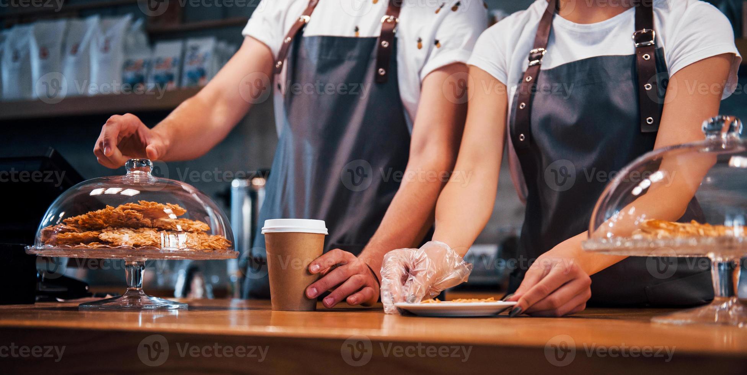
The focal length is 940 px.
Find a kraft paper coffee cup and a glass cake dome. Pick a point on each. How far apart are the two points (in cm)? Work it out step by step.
Kraft paper coffee cup: pixel (293, 261), depth ~ 127.5 cm
Glass cake dome: pixel (134, 226), depth ~ 129.4 cm
Difference in the image plane ~ 22.5 cm
Depth difference = 129.4 - 127.5 = 1.9 cm
Straight-line distance = sqrt(difference in the image plane**2 + depth difference**2) = sqrt(22.5**2 + 1.9**2) = 22.6 cm
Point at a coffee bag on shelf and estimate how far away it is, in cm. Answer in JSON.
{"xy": [47, 58], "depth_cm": 324.0}
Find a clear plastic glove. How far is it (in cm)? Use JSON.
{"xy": [420, 273], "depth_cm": 129.8}
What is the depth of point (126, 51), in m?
3.246
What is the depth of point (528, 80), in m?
1.604
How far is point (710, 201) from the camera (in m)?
1.113
